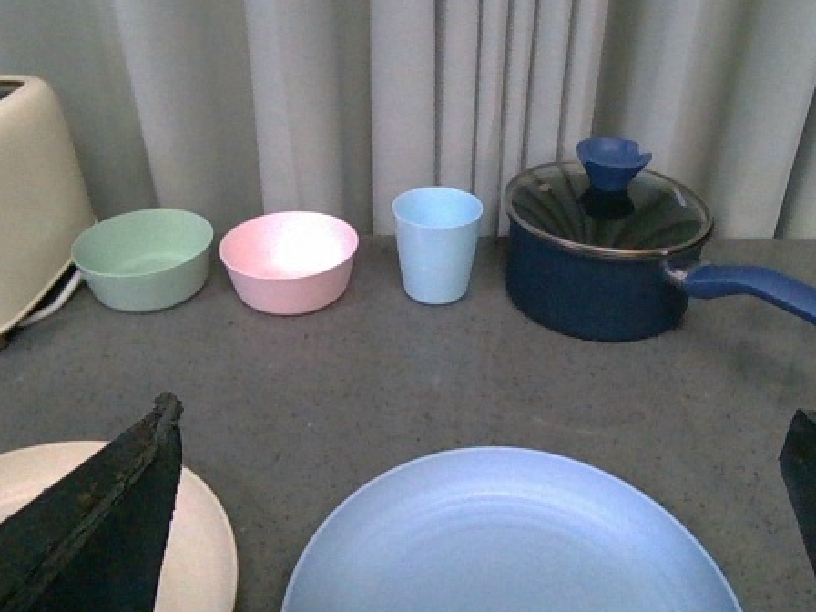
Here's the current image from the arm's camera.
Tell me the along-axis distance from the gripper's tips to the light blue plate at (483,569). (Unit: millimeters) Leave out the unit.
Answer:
181
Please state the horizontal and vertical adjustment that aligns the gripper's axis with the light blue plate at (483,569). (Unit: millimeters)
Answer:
right 27; down 267
